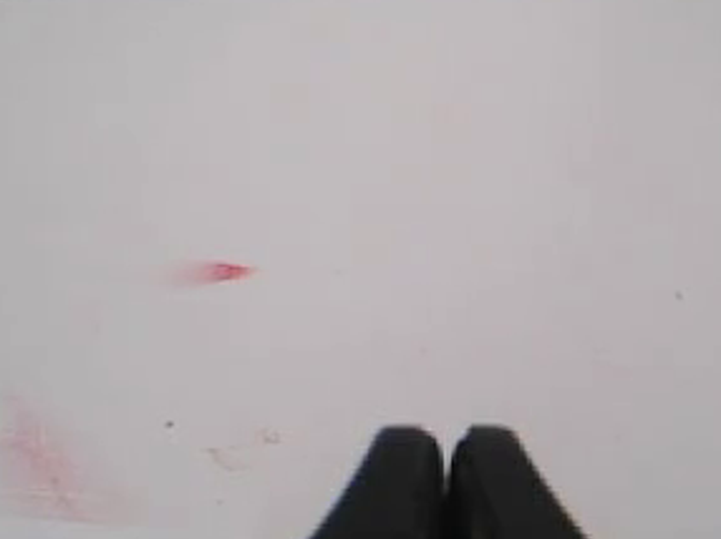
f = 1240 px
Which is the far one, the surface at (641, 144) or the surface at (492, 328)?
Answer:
the surface at (641, 144)
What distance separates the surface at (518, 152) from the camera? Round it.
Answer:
~0.52 m
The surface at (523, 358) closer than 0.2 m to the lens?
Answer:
no
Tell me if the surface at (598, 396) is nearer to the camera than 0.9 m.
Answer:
yes
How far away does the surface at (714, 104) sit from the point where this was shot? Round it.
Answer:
~0.53 m
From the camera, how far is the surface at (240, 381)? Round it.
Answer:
~0.42 m
